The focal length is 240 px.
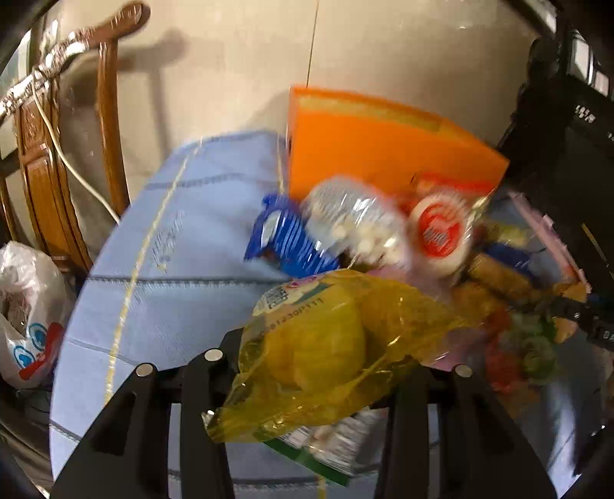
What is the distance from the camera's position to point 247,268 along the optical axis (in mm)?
212

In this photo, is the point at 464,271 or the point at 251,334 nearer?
the point at 251,334

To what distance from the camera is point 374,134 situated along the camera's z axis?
0.221 m

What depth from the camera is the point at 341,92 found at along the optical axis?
36.1 cm

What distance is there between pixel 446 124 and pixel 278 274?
1.525 ft

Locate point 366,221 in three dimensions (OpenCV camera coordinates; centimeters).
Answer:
(4.5, -2.3, 16.9)

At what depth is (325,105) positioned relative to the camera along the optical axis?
0.374m

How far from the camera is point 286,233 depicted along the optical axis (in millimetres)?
185

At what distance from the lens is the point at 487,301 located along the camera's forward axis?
164 millimetres

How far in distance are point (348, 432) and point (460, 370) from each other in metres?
0.098

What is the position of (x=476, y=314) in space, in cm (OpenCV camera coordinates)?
(14.6, 5.3, 15.8)

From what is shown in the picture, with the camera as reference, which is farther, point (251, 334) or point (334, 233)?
point (334, 233)

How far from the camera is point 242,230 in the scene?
243 mm

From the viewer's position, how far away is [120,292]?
0.568 ft

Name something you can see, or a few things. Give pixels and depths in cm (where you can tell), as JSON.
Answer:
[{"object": "yellow snack packet", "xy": [319, 346], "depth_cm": 7.5}, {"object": "orange box", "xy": [384, 154], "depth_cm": 24.0}, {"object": "round table", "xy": [184, 269], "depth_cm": 20.2}, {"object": "wooden chair", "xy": [50, 173]}, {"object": "white plastic bag", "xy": [27, 319]}]

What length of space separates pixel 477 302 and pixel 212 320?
0.742ft

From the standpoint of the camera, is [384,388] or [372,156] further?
[372,156]

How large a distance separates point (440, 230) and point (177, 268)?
0.782ft
